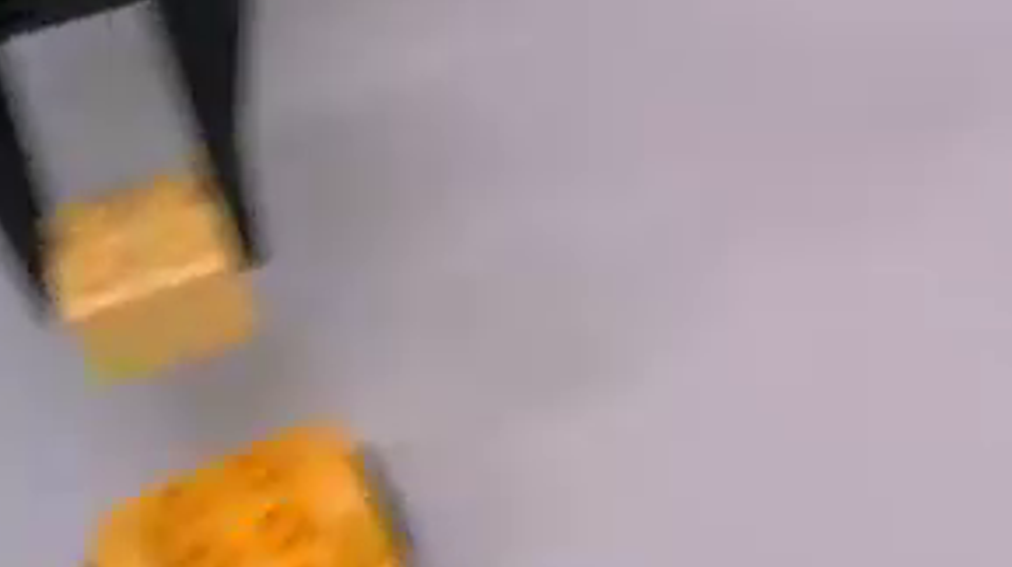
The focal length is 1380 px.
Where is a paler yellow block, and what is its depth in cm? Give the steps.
Location: (145, 264)
Edge pixels: (58, 304), (239, 250)
Span in pixels = √((239 - 58)² + (304 - 250)²) = 189 px
Actual span ≈ 3.3 cm
Depth = focal length · actual span / span in pixels = 1380 · 3.3 / 189 = 24.1 cm
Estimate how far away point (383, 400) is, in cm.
32.5
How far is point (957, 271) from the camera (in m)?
0.353
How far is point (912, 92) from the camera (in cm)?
39.4
